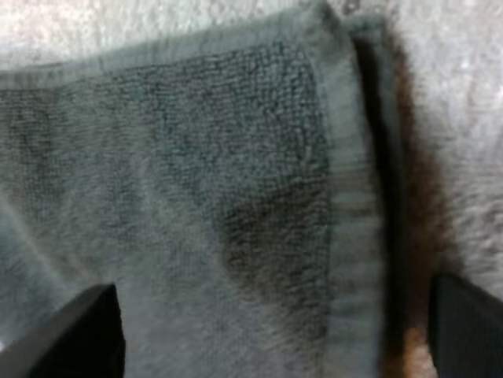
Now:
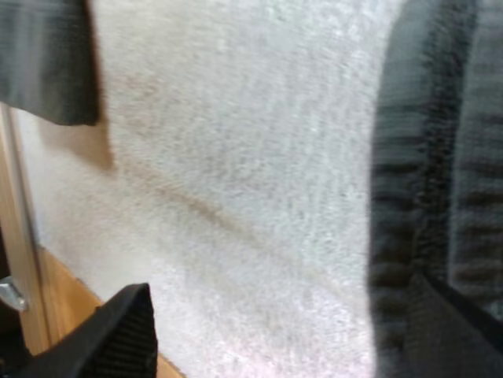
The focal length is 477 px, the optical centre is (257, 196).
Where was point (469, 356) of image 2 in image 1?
on the gripper
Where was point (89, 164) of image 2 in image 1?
out of view
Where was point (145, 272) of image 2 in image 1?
out of view
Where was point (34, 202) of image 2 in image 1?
out of view
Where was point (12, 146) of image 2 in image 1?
out of view
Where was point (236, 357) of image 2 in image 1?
out of view
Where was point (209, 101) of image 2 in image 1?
out of view
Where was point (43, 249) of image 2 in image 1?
out of view
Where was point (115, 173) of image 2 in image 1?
out of view
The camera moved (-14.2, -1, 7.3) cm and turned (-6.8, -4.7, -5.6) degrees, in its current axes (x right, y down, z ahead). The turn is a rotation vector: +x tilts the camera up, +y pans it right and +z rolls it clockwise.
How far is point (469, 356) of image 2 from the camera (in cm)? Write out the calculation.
Match in image 1: it moves with the camera, so can't triangulate
Estimated depth ~ 9.1 cm
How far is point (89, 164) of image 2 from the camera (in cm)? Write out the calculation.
Match in image 1: out of view, so can't triangulate
Estimated depth ~ 38.0 cm
